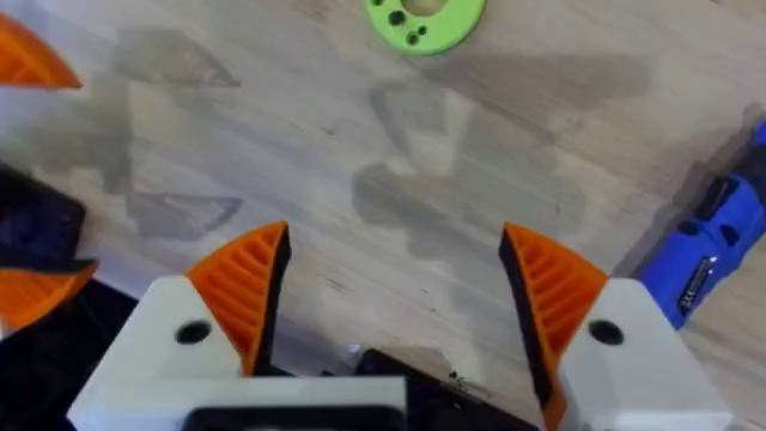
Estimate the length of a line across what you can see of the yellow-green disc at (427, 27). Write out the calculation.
True size ≈ 7.3 cm
Opposite edges: (374, 27), (473, 27)
Apparent size = 473 − 374 = 99 px
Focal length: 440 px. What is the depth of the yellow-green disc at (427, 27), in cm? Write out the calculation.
Distance = focal length × true size / apparent size = 440 × 7.3 / 99 = 32.4 cm
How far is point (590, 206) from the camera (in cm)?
36.5
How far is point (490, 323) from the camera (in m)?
0.406
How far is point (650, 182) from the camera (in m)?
0.354
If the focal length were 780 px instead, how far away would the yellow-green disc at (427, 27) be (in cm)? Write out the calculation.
Distance = focal length × true size / apparent size = 780 × 7.3 / 99 = 57.5 cm
